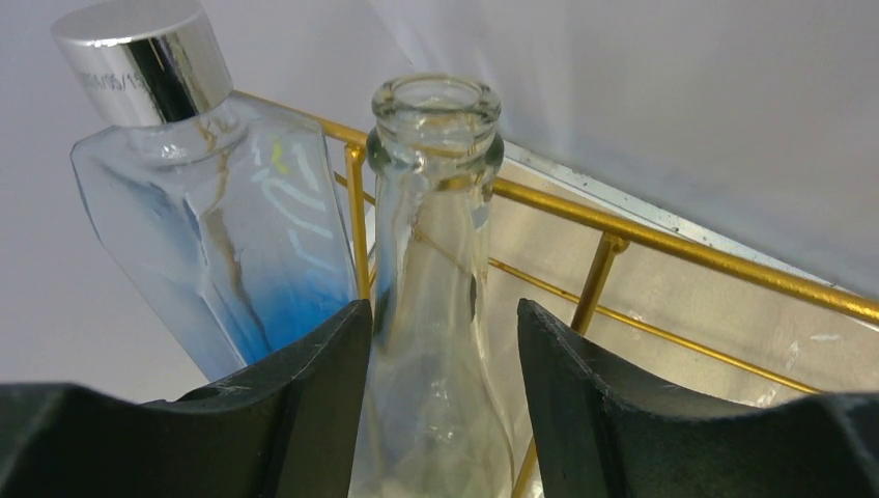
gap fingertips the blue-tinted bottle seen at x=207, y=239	0.08 metres
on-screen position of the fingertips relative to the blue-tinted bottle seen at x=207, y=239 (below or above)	below
